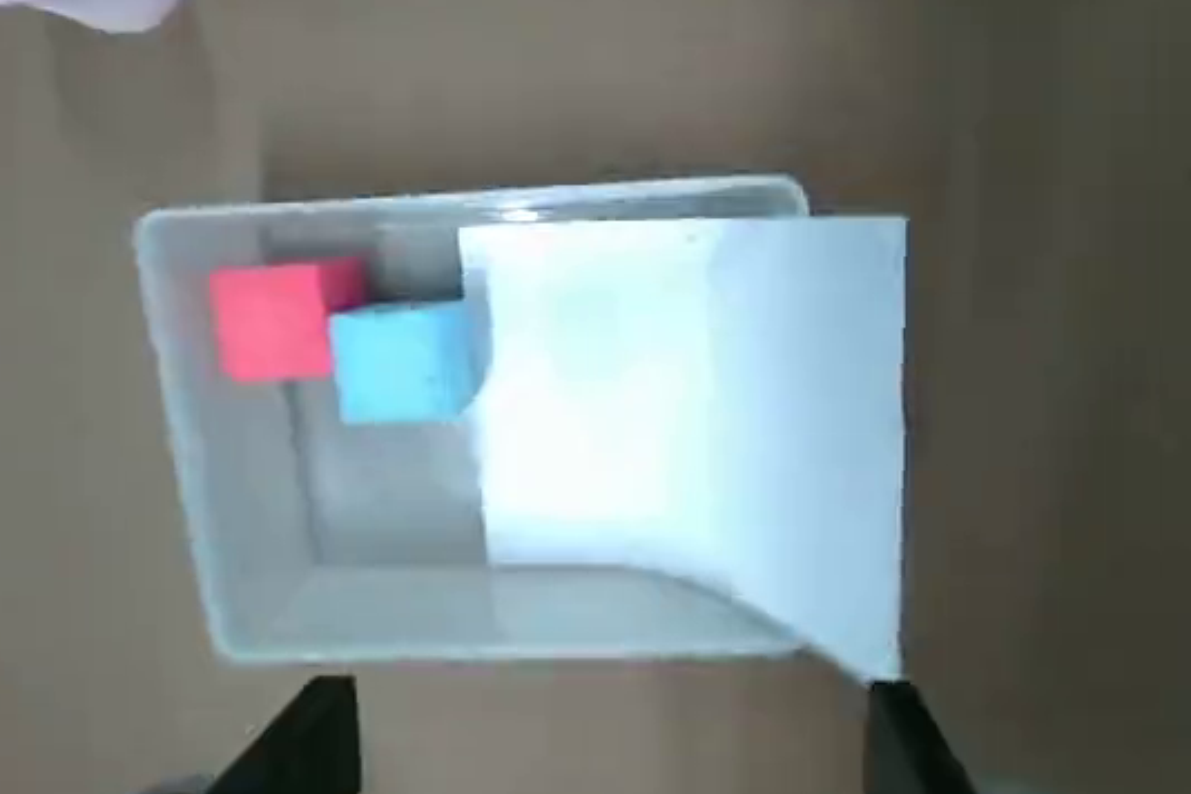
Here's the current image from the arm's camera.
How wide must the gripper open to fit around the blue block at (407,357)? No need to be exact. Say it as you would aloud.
seven centimetres
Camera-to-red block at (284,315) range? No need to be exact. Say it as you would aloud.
forty-five centimetres
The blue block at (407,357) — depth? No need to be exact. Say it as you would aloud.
forty-six centimetres
